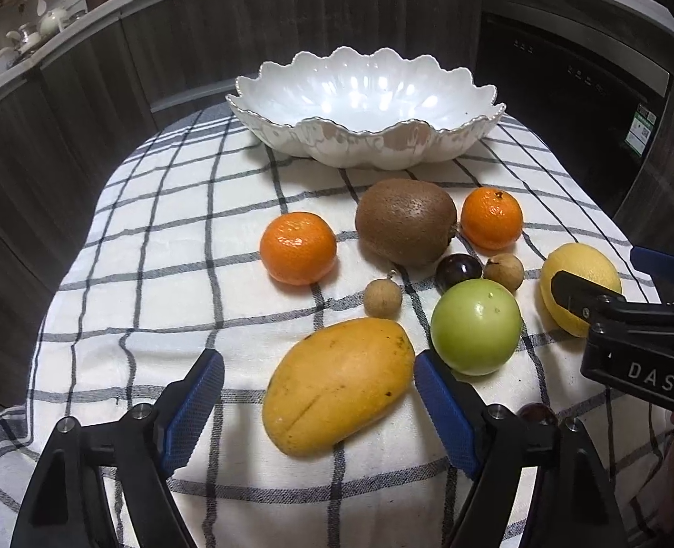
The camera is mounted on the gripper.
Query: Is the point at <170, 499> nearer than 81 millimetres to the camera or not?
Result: Yes.
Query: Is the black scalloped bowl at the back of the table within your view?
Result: Yes, but the bowl is white, not black.
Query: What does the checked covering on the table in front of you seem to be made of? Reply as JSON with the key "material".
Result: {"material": "fabric"}
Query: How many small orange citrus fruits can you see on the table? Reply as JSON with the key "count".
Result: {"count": 2}
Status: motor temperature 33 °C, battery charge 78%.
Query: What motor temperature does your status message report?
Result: 33 °C
